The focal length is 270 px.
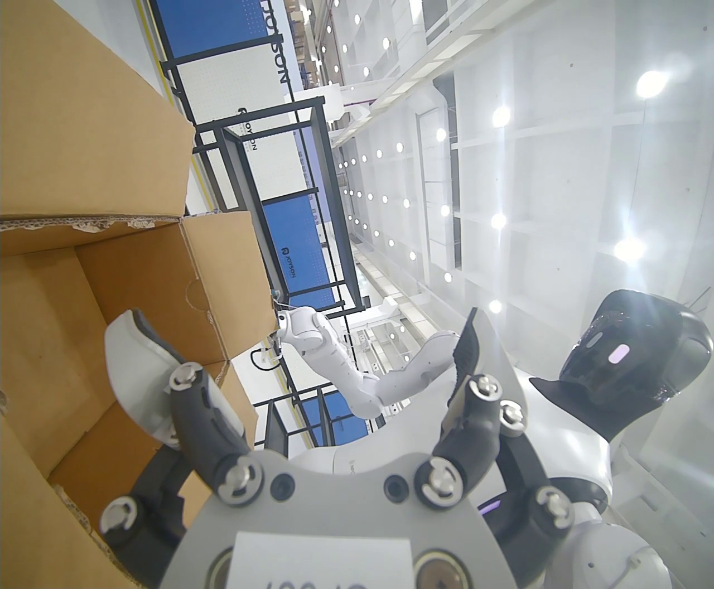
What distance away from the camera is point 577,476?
0.343m

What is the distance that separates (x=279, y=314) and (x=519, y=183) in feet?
18.402

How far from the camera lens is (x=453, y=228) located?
21.117 feet

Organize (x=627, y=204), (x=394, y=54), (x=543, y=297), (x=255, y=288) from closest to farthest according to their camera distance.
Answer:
(x=255, y=288)
(x=627, y=204)
(x=543, y=297)
(x=394, y=54)

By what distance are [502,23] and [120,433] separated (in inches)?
263.78

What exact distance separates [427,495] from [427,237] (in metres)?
7.692

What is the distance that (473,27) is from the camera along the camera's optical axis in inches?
158.47

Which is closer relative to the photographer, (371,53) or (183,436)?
(183,436)

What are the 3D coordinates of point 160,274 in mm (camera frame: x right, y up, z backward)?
(-273, 38, -395)

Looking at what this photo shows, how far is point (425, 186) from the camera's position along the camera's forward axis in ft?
22.304

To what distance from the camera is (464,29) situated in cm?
405.7

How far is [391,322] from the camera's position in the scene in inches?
298.30

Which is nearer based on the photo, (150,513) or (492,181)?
(150,513)

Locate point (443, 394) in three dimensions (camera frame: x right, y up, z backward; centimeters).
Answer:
(19.6, -18.2, -50.8)

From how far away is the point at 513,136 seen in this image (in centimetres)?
449.4

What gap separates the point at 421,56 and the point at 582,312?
581.2 centimetres

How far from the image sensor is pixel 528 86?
13.359ft

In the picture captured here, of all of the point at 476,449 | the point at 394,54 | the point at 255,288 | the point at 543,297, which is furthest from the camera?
the point at 394,54

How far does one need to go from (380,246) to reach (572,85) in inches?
227.77

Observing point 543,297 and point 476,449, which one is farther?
point 543,297

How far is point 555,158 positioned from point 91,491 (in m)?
5.815

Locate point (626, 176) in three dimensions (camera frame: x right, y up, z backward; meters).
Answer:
(3.972, 1.713, -3.388)

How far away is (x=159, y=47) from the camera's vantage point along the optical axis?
2145mm
